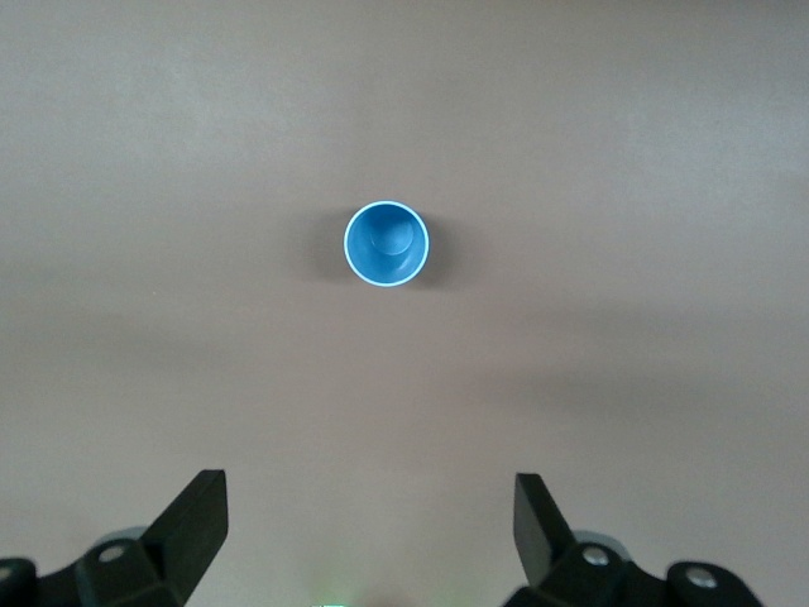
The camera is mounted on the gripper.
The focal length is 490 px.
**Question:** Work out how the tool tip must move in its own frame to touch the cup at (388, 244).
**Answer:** Left by 0.3in; up by 3.2in; forward by 15.9in.

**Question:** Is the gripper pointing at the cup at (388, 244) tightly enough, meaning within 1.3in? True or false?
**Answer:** False.

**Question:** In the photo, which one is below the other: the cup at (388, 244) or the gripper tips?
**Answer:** The gripper tips.

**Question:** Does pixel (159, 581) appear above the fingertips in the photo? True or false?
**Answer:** False.

